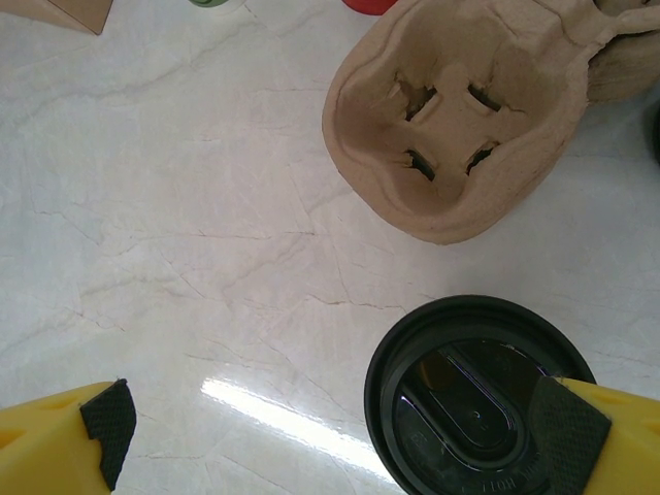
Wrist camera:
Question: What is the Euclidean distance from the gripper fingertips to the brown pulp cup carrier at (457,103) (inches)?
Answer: 7.2 in

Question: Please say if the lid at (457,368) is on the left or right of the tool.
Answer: right

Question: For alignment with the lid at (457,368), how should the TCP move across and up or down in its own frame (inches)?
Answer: right by 1.9 in, down by 1.4 in

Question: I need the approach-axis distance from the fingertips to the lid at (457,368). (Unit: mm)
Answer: 50 mm

